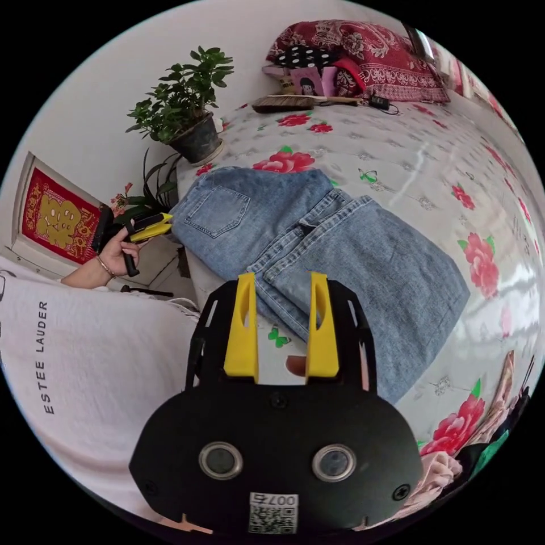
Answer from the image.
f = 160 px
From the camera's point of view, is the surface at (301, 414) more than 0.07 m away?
no
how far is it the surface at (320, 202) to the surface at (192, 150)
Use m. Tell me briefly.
Roughly 0.822 m.
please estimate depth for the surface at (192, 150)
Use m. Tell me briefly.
Roughly 0.678 m.
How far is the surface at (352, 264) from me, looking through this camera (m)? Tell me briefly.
About 0.342 m from the camera.
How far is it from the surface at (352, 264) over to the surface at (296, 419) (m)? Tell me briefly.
About 0.362 m, straight-line.
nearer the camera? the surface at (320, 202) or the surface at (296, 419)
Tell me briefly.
the surface at (296, 419)
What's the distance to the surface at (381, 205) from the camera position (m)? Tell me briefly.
Its depth is about 0.382 m.
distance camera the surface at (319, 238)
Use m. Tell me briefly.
Its depth is about 0.383 m.
